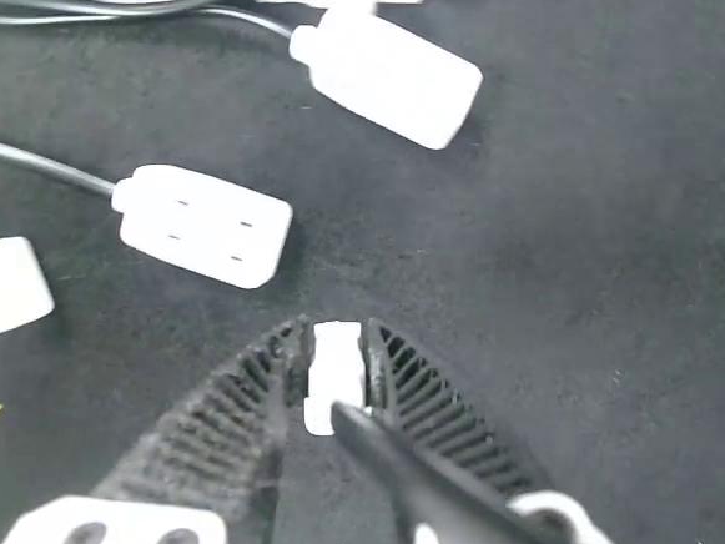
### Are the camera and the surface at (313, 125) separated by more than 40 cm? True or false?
False.

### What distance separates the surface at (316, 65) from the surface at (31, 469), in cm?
18.2 cm.

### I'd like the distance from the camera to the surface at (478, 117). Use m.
0.196 m.

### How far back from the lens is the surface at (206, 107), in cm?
19.9 cm.

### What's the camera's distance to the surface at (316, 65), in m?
0.179 m.

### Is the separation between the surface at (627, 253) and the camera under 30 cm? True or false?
True.

